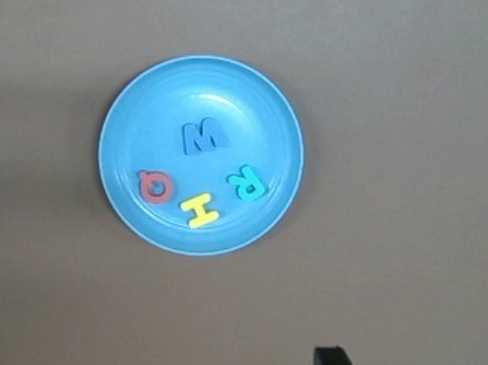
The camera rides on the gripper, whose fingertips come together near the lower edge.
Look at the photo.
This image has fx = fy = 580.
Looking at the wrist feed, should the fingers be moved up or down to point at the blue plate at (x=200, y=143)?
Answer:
up
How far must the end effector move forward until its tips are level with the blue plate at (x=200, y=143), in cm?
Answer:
~41.5cm
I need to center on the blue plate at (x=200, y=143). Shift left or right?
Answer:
right
